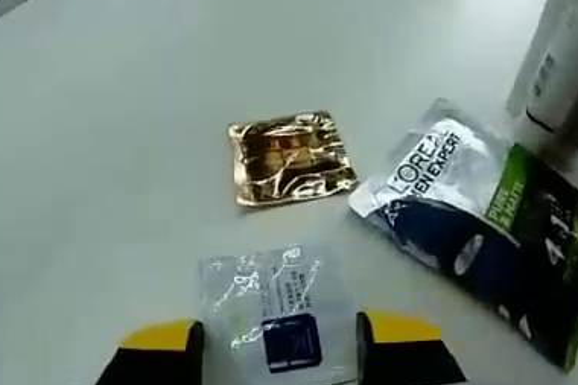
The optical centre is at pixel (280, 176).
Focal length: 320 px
quick one: x, y, z of the bottle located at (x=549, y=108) from the camera in inches? axes x right, y down, z forward.
(6.3, -1.4, 5.4)

What is the position of the gold sachet expressed in the camera frame? Axes: x right, y down, z forward. Answer in inches.
(0.3, -0.2, 7.0)

